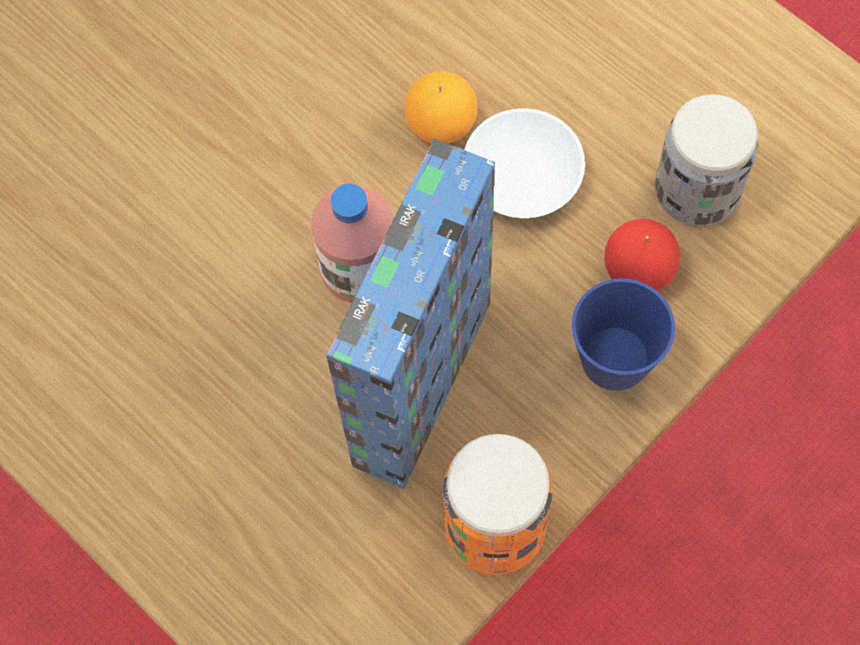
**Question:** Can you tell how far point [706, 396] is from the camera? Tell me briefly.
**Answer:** The estimated depth of point [706, 396] from the camera is 2.33 metres.

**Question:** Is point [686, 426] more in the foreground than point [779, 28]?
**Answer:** no

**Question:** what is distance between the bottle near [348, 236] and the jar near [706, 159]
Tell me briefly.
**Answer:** distance from the bottle near [348, 236] to the jar near [706, 159] is roughly 0.31 metres

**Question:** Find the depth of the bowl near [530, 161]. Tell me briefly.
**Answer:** Looking through the camera, the bowl near [530, 161] is about 1.49 metres away.

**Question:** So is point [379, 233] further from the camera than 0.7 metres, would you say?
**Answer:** yes

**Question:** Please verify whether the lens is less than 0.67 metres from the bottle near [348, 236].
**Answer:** no

